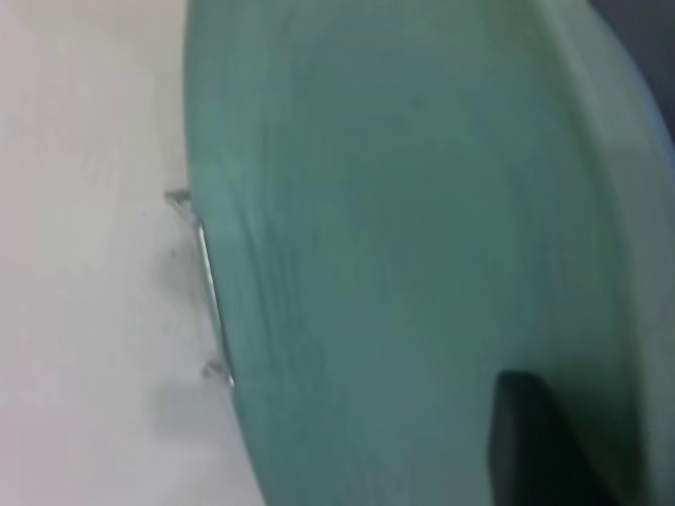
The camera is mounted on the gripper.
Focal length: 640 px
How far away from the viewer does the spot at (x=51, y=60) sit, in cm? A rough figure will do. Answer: Close to 31 cm.
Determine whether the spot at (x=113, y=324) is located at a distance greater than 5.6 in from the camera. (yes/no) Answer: yes
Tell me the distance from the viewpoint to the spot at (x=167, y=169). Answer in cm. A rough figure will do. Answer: It's roughly 32 cm from the lens.
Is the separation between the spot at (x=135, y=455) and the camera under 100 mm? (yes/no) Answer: no
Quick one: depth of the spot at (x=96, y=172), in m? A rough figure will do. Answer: Its depth is about 0.31 m.
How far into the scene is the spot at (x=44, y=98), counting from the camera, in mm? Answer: Maybe 306 mm.
